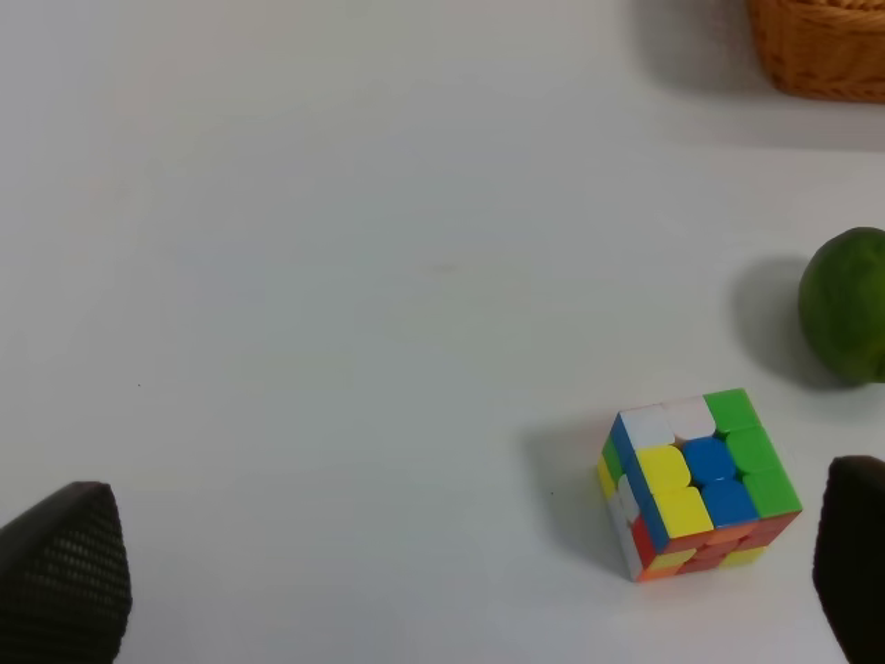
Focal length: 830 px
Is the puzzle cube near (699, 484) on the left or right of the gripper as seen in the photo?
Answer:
Looks like right.
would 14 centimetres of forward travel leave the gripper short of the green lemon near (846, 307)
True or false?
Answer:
True.
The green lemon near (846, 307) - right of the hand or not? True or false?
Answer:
True.
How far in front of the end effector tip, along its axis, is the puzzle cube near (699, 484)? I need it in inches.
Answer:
That'd be 5.3 inches.
